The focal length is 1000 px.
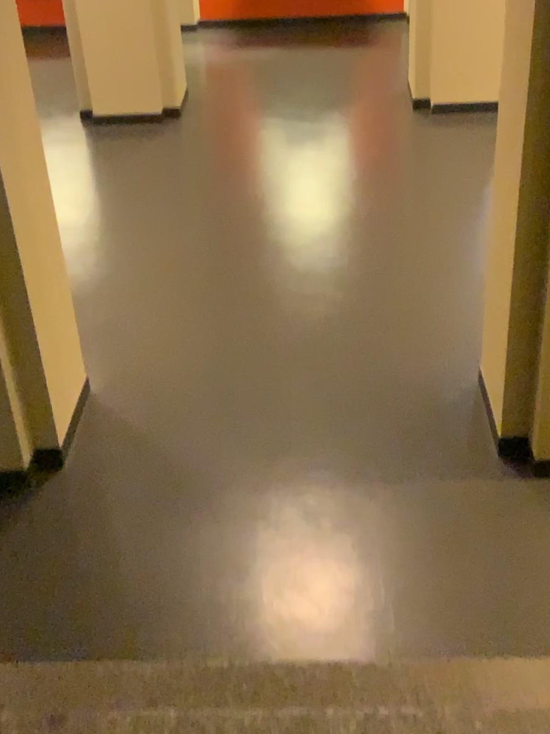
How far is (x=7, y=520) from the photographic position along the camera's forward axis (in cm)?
424

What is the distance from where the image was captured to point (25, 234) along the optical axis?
13.1 feet

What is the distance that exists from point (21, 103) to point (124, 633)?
2.04m

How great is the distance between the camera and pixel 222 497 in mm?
4268

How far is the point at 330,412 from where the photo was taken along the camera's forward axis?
4.71 metres

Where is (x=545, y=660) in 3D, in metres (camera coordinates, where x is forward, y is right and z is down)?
(3.45, 0.91, 0.98)

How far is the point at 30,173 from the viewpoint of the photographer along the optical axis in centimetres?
402

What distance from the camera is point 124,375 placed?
5032 mm

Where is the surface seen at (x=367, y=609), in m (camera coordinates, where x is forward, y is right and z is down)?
(3.71, 0.34, 0.88)

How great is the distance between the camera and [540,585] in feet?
12.4

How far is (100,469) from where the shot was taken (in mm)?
4468

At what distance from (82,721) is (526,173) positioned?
2378 millimetres

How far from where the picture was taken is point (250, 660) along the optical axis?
352 cm

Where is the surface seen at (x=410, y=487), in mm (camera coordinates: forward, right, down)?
(4252, 567, 504)
